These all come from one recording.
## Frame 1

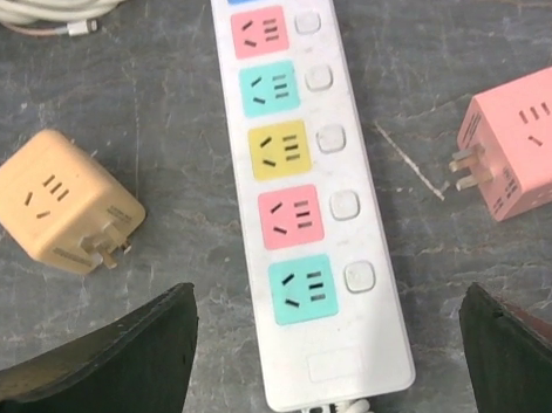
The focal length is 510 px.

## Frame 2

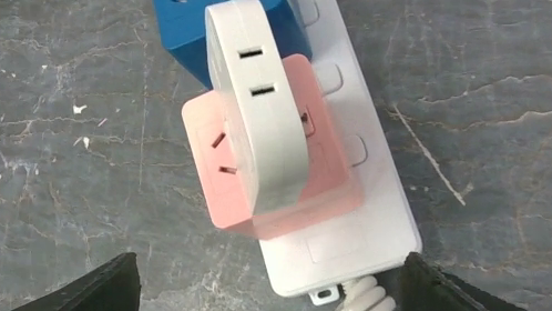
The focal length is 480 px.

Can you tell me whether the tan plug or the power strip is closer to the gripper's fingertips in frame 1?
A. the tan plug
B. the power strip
B
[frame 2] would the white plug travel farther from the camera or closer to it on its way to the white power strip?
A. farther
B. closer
A
